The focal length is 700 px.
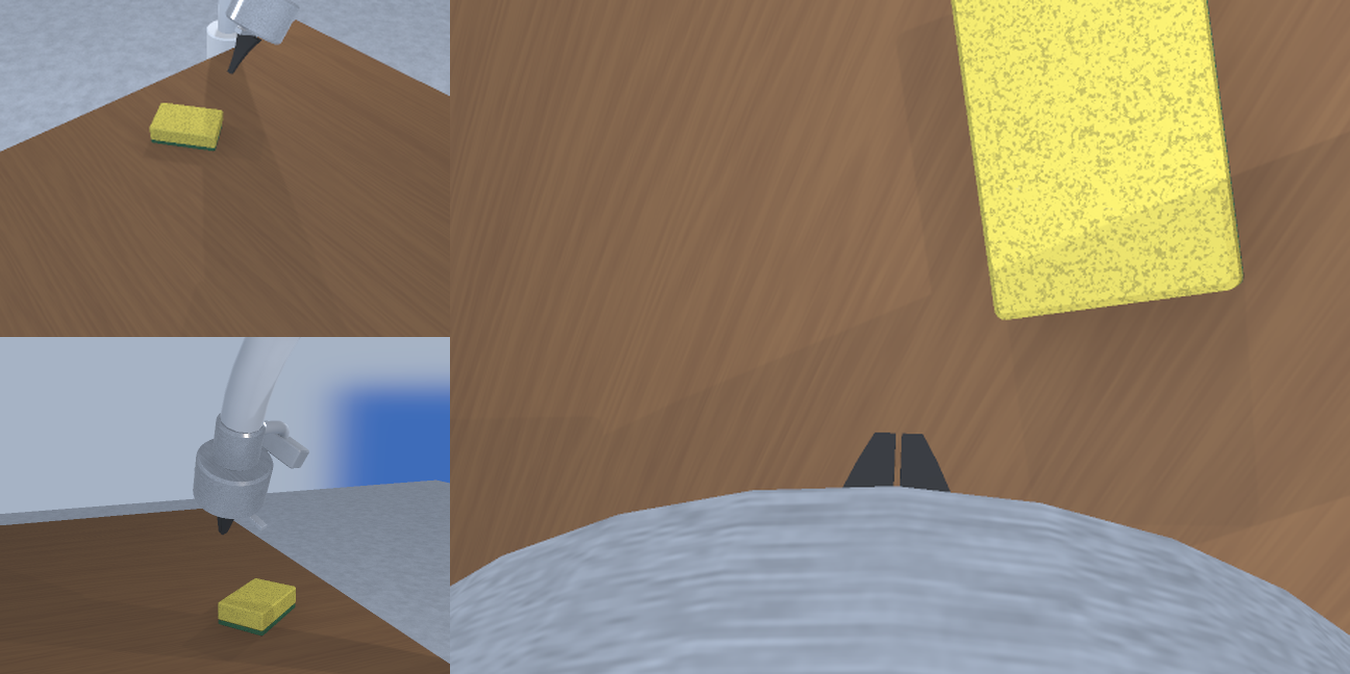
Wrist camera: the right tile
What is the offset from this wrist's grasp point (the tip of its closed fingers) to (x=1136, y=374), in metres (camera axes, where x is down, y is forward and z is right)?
(-0.006, 0.110, 0.075)

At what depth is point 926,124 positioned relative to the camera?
247 mm

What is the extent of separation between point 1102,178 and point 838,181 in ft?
0.365

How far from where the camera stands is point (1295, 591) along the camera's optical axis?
205 millimetres

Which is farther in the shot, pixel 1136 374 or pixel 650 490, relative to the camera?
pixel 650 490

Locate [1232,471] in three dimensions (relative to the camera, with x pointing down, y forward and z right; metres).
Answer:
(0.041, 0.210, 0.100)

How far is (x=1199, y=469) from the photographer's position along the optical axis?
8.44 inches

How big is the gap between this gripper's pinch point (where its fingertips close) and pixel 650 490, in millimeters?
256

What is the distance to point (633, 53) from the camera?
312 millimetres

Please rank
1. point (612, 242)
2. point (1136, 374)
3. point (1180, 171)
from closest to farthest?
point (1180, 171) < point (1136, 374) < point (612, 242)

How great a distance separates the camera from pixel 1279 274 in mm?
200

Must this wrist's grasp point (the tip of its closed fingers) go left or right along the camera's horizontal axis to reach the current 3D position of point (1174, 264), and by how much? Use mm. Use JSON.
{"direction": "right", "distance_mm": 72}

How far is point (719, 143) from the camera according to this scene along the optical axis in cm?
29.3

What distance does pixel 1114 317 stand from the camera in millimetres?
222

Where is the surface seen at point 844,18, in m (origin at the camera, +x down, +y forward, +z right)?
(-0.119, 0.259, -0.021)

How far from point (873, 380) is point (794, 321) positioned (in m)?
0.042

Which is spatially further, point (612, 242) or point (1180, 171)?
point (612, 242)

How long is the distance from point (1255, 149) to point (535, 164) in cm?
32.5

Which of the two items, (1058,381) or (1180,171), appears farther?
(1058,381)

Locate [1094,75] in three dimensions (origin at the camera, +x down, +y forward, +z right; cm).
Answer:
(-7.1, 18.9, 5.3)

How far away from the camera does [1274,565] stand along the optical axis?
0.678 feet

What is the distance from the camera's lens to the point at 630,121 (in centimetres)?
31.6

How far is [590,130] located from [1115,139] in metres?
0.252

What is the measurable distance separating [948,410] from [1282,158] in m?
0.132

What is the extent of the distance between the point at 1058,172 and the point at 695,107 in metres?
0.175

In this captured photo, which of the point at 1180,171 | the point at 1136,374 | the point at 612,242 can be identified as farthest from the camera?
the point at 612,242

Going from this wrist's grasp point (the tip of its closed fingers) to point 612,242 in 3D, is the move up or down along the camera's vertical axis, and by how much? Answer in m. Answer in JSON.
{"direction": "up", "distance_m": 0.062}
